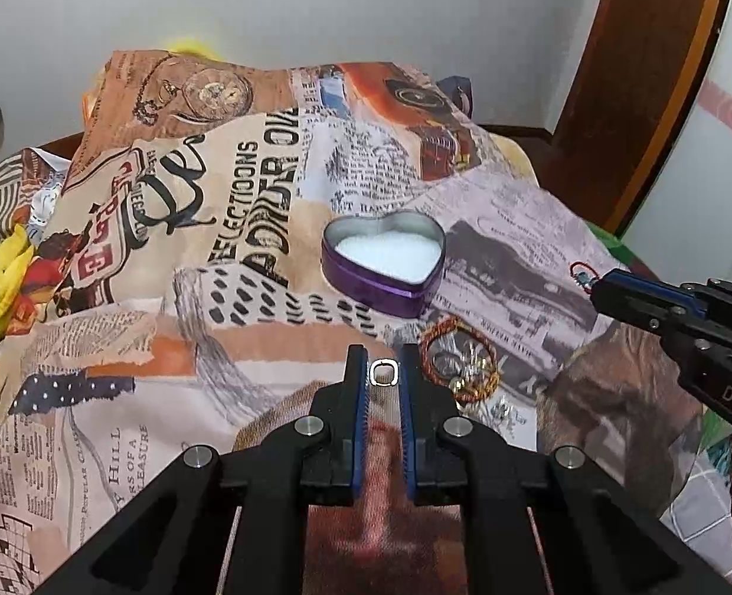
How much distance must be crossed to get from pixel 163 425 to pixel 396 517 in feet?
0.40

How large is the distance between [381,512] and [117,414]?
5.66 inches

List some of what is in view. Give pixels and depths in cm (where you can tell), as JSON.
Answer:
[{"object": "newspaper-print bedspread", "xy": [195, 251], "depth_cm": 25.9}, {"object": "earring", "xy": [582, 273], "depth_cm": 31.4}, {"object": "open purple heart-shaped tin", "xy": [384, 262]}, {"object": "small silver ring", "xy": [384, 372]}, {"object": "wooden door", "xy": [656, 32], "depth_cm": 96.8}]

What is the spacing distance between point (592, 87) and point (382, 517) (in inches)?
88.47

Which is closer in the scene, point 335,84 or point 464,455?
point 464,455

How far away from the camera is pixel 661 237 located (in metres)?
0.94

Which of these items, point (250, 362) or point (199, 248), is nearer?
point (250, 362)

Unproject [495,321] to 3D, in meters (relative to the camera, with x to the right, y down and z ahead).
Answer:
(0.097, 0.019, 0.261)

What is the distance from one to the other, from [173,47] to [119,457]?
4.662ft

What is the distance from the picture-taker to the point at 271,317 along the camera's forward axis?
9.01 inches

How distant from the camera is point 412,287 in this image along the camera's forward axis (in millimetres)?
246

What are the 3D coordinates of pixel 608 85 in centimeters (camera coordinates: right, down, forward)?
(131.9, -113.1, 139.0)

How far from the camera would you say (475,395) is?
21.5cm

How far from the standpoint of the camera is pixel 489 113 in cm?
174.8

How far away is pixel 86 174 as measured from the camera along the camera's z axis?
1.318 ft

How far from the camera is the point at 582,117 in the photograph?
64.54 inches

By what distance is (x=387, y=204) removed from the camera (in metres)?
0.37

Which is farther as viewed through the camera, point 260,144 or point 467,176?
point 467,176
